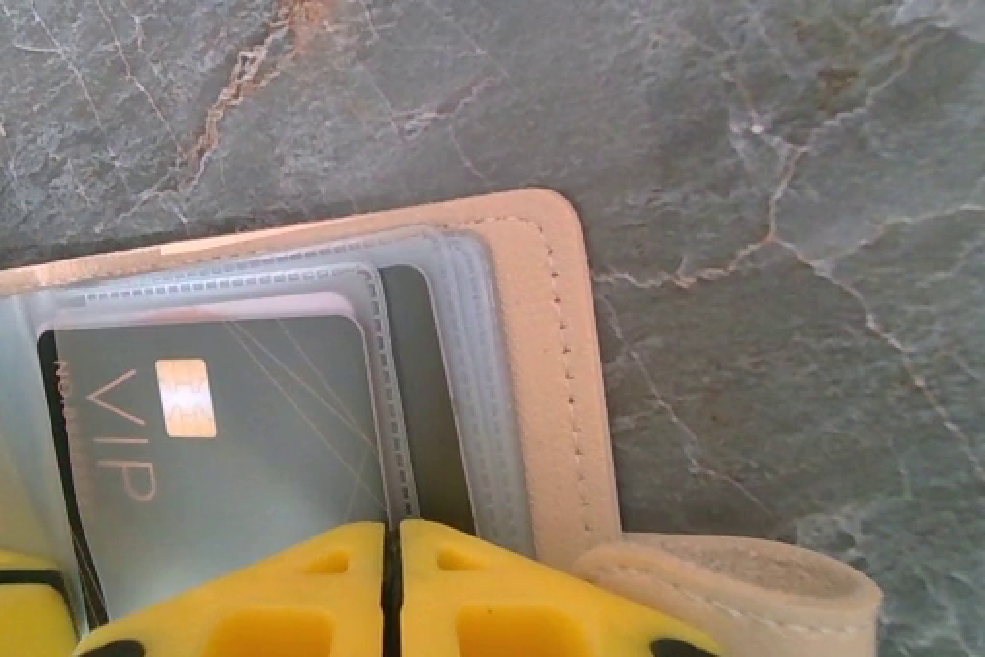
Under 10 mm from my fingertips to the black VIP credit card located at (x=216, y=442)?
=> no
